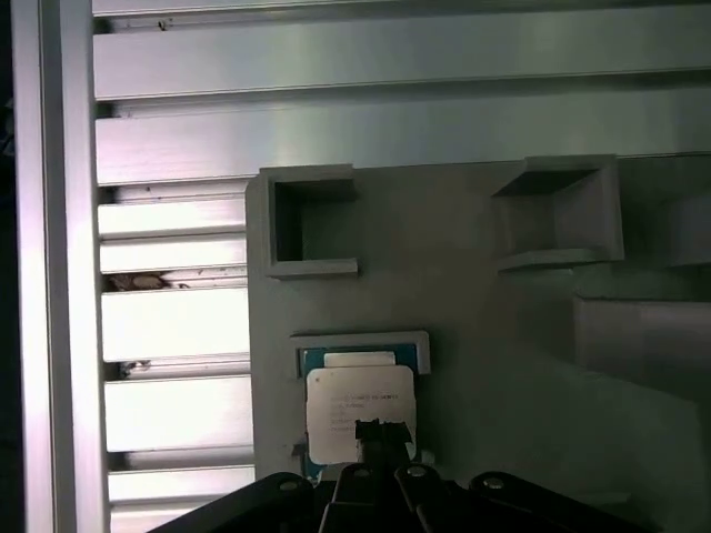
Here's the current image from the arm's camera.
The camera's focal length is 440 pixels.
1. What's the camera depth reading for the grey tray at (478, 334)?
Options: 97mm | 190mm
190mm
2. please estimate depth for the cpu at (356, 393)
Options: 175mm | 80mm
175mm
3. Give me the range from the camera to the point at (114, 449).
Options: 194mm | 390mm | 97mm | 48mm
194mm
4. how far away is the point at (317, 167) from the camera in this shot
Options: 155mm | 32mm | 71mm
155mm
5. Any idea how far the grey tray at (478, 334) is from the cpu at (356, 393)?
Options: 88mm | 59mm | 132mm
59mm
